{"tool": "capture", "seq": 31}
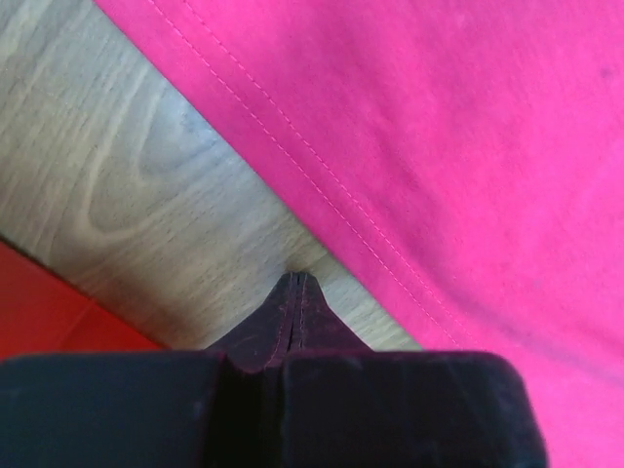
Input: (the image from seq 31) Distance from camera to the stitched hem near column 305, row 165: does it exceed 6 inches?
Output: Nope
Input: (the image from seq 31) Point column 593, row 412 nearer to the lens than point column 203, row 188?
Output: Nope
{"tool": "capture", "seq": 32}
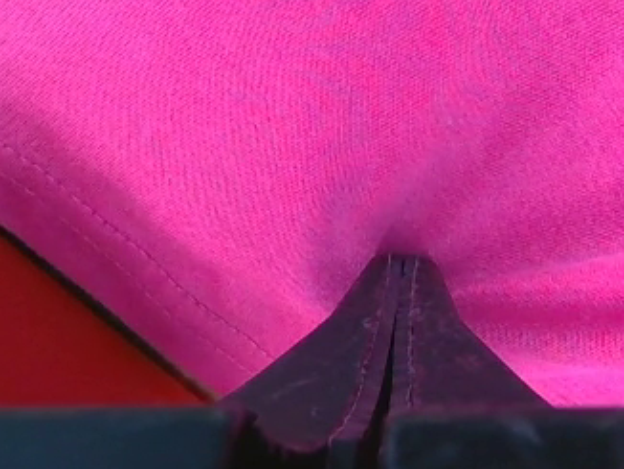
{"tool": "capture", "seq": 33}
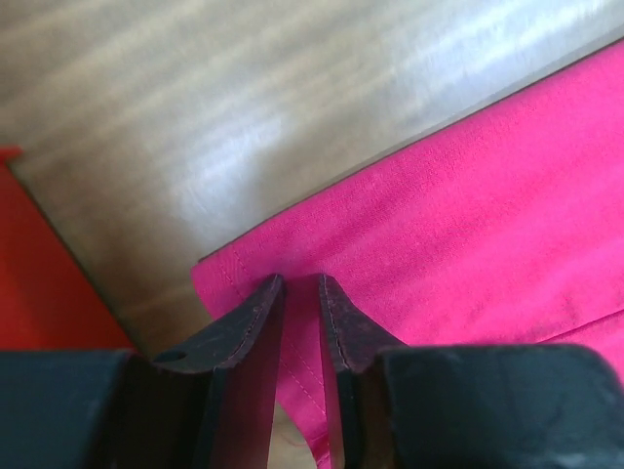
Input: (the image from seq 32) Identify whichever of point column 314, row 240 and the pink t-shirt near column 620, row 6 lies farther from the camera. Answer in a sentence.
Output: Of point column 314, row 240 and the pink t-shirt near column 620, row 6, the more remote from the camera is point column 314, row 240.
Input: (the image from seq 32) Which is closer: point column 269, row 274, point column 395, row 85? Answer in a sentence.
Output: Comparing point column 269, row 274 and point column 395, row 85, the smaller distance from the camera belongs to point column 395, row 85.
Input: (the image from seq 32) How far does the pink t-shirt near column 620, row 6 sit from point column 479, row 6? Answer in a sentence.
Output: Taking depth into account, point column 479, row 6 and the pink t-shirt near column 620, row 6 are 0.9 inches apart.
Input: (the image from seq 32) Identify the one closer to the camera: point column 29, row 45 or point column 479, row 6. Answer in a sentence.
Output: Between point column 29, row 45 and point column 479, row 6, the one closer to the camera is point column 479, row 6.
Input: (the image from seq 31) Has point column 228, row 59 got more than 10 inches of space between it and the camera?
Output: Nope
